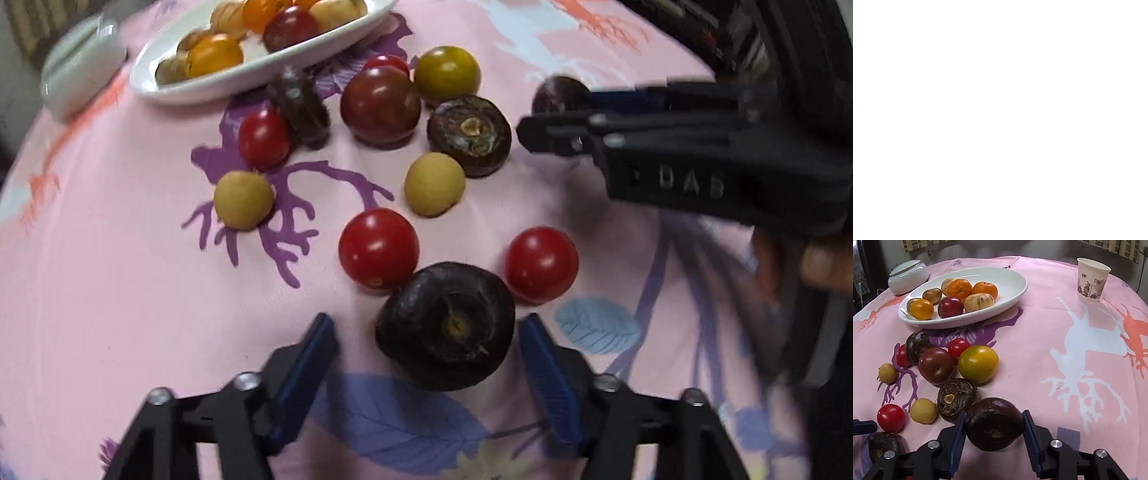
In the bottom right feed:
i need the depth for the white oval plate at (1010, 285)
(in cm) 30
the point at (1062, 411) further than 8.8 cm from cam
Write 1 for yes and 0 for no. 1
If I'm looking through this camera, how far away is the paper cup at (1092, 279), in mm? 232
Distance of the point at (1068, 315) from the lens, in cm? 24
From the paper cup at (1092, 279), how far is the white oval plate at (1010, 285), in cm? 17
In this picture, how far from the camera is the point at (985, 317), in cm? 21
